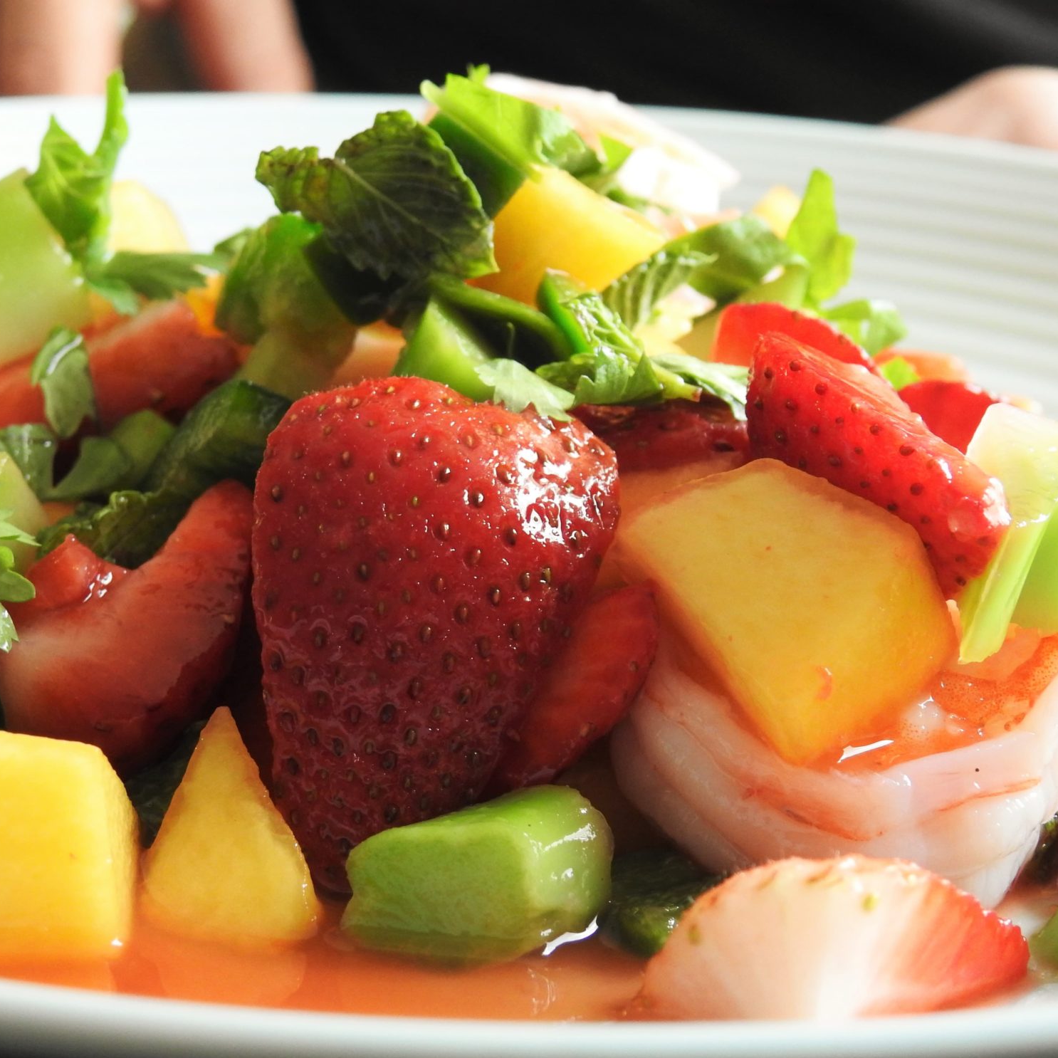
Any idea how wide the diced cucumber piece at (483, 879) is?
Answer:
0.012 metres
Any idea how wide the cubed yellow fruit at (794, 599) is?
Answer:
0.026 metres
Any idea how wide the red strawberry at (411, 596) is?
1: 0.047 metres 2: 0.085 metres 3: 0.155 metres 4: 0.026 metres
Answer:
4
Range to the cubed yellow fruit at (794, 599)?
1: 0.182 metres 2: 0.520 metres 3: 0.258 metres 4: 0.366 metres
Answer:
1
